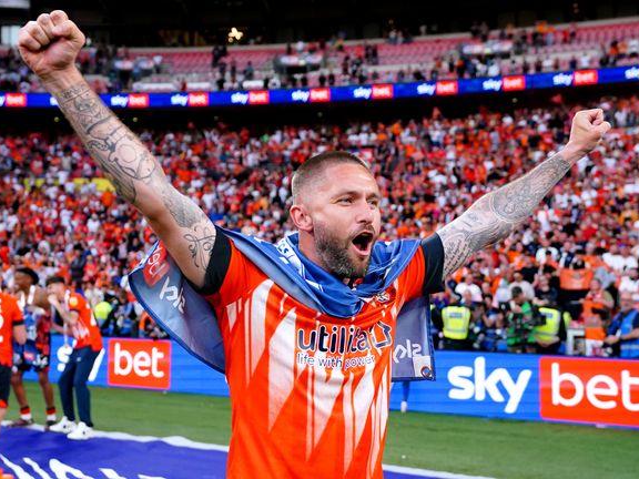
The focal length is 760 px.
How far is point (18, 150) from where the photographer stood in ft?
110

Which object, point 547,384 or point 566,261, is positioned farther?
point 566,261

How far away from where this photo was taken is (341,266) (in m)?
2.71

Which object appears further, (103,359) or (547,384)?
(103,359)

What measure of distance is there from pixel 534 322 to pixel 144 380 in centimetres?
761

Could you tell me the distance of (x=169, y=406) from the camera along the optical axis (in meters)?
13.0

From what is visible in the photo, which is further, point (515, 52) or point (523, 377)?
point (515, 52)

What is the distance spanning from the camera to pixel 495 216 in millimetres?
3277

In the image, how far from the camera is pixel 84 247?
80.8ft

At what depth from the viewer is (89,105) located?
2.34 metres

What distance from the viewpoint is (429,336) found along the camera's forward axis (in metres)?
3.11

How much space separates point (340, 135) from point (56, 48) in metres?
28.8

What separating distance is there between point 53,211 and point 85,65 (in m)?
11.0

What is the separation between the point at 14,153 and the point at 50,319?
23809 millimetres

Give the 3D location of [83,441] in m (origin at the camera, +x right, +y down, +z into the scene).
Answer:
(-3.05, 2.62, 9.81)

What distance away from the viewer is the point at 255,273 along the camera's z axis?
2.64 m

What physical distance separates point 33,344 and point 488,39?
85.1 feet

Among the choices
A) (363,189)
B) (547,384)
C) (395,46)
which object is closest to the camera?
(363,189)

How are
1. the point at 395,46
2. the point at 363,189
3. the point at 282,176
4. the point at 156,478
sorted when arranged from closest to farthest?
the point at 363,189, the point at 156,478, the point at 282,176, the point at 395,46

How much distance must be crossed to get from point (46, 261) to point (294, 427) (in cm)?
2273

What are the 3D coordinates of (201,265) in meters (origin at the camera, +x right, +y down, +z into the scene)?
(-0.39, 0.09, 2.48)

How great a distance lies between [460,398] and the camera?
39.7ft

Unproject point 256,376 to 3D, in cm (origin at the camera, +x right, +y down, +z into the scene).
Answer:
(-22, 48, 265)
